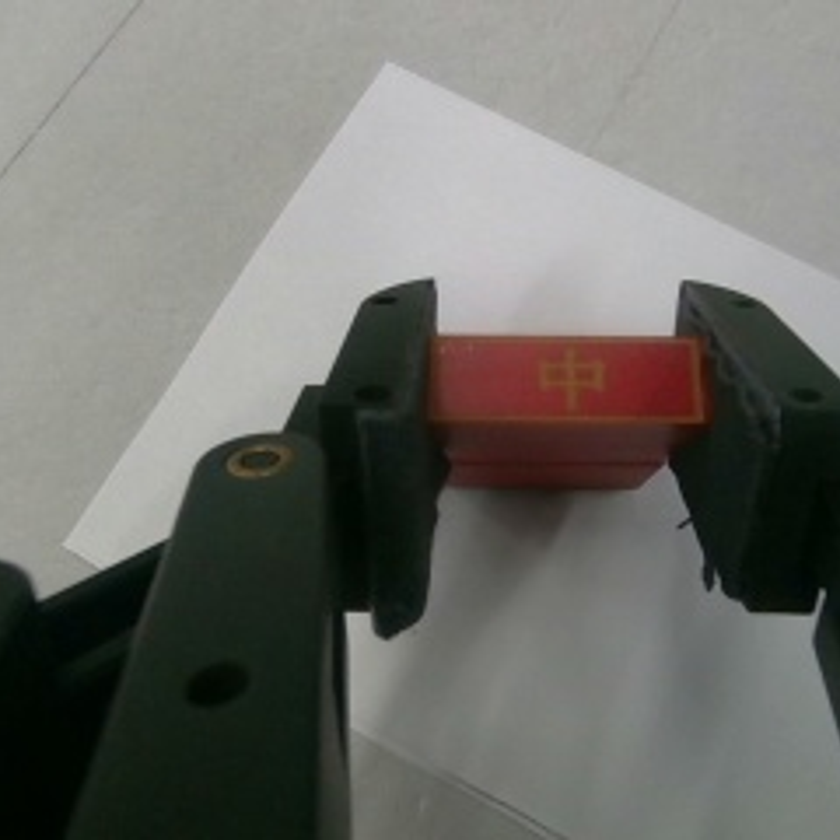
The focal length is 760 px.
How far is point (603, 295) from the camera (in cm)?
13.5
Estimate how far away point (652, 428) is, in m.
0.09
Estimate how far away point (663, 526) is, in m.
0.13
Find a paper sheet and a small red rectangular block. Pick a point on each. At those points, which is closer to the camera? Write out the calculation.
Paper sheet: at (589, 687), depth ≈ 12.0 cm
Small red rectangular block: at (561, 411), depth ≈ 8.4 cm
Comparison: 8.4 < 12.0
Answer: small red rectangular block
